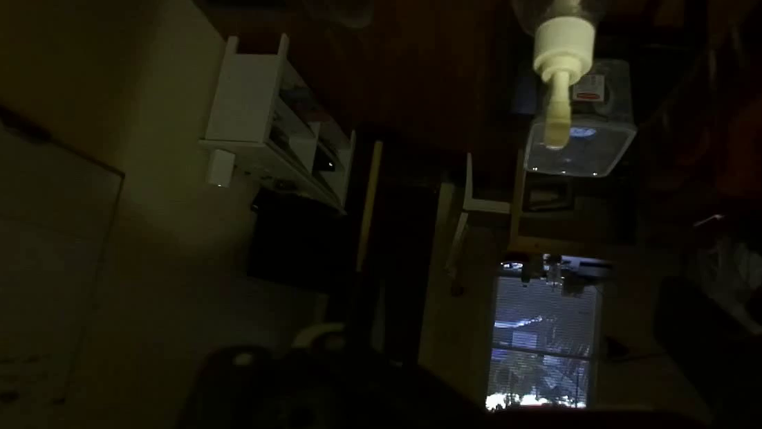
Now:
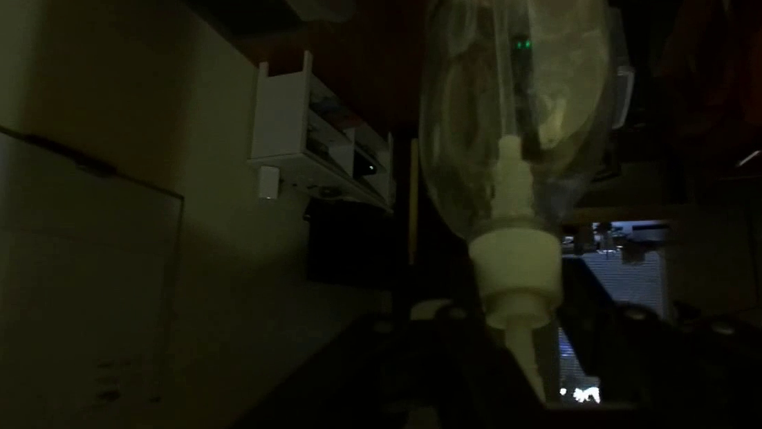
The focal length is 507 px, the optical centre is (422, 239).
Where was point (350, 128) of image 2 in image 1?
[315, 122]
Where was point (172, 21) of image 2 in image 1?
out of view
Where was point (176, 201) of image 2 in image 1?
[116, 178]
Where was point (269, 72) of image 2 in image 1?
[238, 49]
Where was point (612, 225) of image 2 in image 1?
[562, 258]
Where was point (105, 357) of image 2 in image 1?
[8, 352]
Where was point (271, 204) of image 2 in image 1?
[220, 191]
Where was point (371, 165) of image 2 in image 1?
[331, 162]
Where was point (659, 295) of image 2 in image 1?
[591, 327]
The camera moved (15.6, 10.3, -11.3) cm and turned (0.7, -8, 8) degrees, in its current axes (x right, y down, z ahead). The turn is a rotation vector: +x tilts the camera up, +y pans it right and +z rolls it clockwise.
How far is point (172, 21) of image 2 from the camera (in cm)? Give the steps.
Same point in image 1: out of view, so can't triangulate
Estimated depth ~ 222.9 cm
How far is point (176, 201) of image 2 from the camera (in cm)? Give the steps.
Same point in image 1: (116, 178)
Lens distortion: small
Without the rotation = (116, 178) rotated by (-0.7, 8, -8) degrees = (201, 224)
Parallax in x = 201 - 176 = 25 px
Pixels from centre = 201 - 422 = -221 px
Depth = (focal length * move right - pixels from centre * move ahead) / parallax = (507 * 15.6 - (-221) * (-11.3)) / 25 = (7909.2 - 2497.3) / 25 = 5411.9 / 25 = 216.5 cm
